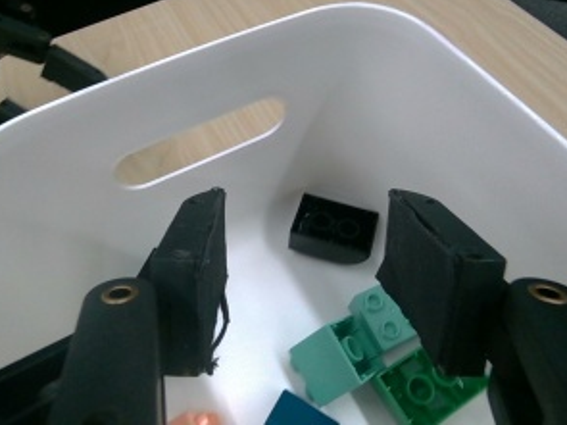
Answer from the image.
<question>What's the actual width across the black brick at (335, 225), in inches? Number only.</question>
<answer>1.8</answer>
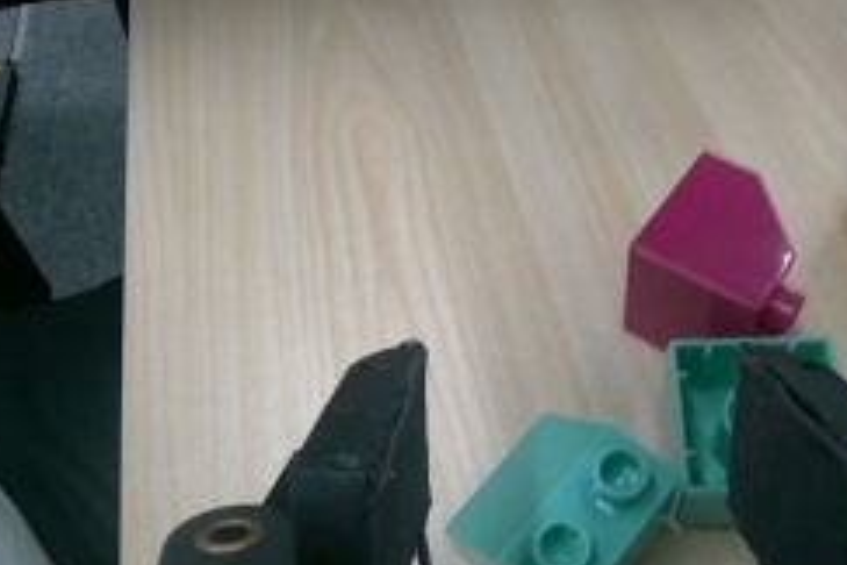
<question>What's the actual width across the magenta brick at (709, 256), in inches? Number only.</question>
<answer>1.2</answer>
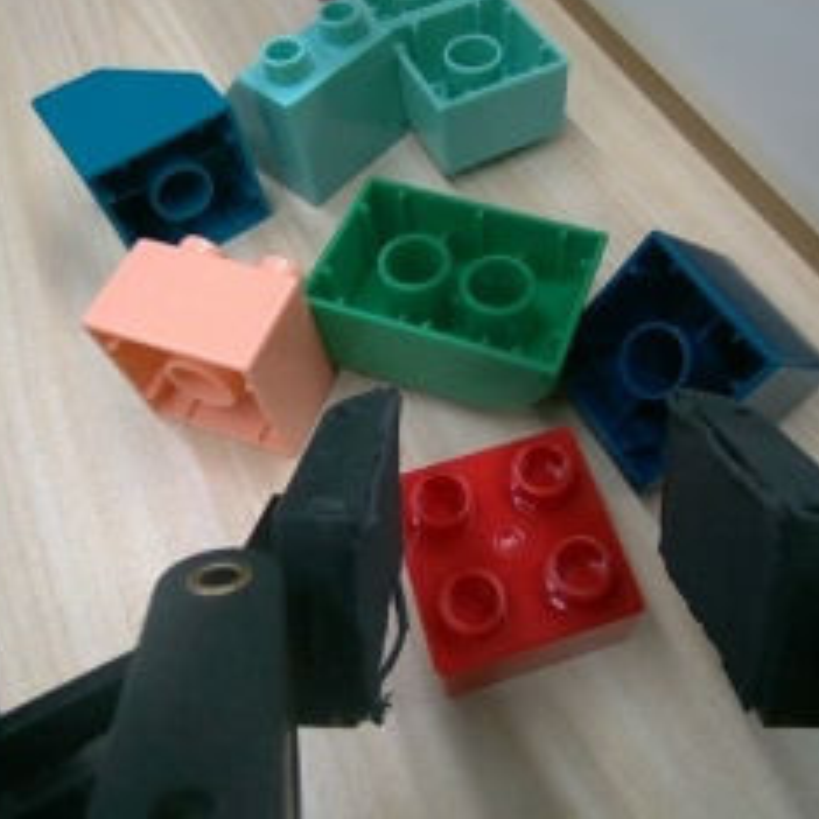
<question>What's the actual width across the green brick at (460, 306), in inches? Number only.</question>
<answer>1.9</answer>
